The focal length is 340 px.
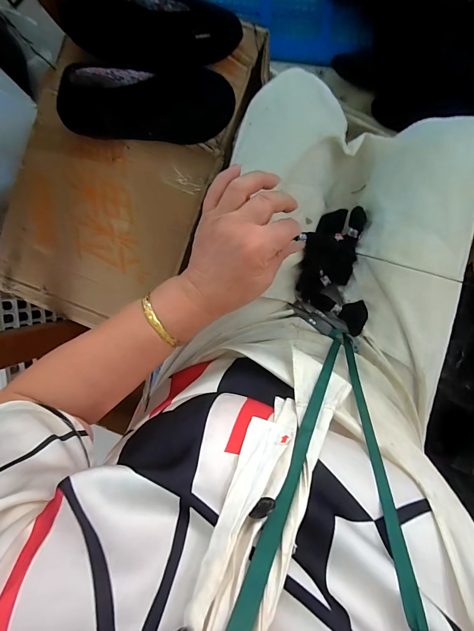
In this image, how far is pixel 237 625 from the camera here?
136 mm

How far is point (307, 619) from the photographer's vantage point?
150mm

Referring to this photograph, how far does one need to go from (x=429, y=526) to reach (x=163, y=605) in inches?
6.57

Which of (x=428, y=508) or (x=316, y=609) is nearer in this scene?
(x=316, y=609)

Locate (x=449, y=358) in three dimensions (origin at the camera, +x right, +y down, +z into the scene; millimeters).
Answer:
(389, 78, 627)

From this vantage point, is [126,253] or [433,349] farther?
[126,253]

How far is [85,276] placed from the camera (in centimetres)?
57.8

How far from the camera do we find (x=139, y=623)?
0.465 ft

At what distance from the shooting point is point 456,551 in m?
0.200

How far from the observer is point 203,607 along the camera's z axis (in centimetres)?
13.6

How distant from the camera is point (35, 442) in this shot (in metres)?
0.239

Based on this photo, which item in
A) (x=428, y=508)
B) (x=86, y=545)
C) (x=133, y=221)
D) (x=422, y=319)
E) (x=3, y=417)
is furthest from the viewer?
(x=133, y=221)

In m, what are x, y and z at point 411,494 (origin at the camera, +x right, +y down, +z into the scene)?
(0.118, 0.121, 0.231)

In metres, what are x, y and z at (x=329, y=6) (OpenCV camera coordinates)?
(0.204, -0.680, 0.752)

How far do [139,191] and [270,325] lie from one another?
12.70 inches

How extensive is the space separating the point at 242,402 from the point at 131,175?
452 millimetres

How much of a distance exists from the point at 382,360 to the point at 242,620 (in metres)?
0.328

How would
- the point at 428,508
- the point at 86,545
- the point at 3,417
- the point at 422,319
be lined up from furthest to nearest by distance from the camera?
1. the point at 422,319
2. the point at 3,417
3. the point at 428,508
4. the point at 86,545

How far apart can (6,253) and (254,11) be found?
73.0cm

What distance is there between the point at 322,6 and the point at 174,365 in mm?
859

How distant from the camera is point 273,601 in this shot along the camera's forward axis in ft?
0.487

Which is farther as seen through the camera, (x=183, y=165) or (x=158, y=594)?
(x=183, y=165)

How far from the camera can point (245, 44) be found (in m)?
0.536
